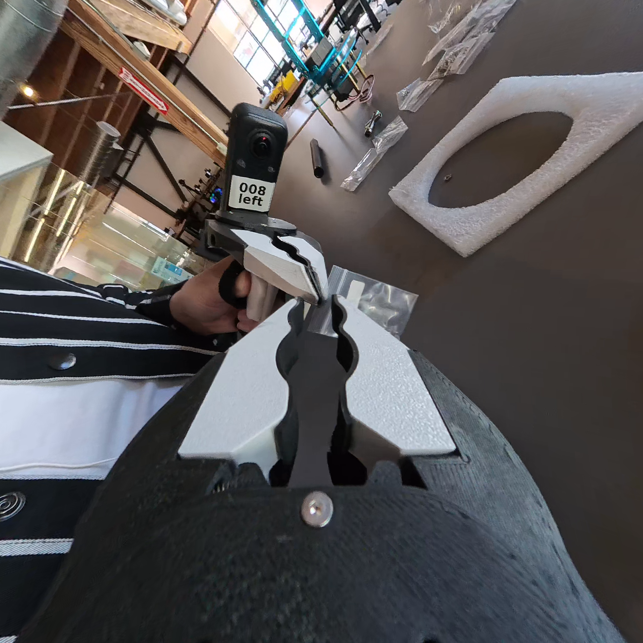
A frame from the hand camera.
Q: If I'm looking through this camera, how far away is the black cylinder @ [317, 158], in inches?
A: 18.1
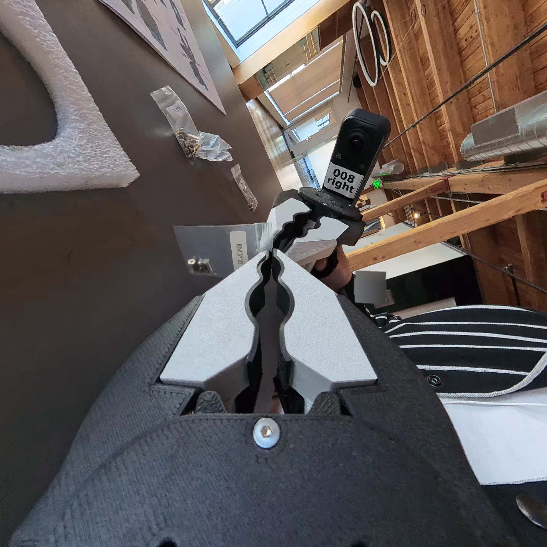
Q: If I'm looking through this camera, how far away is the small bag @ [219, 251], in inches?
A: 5.8
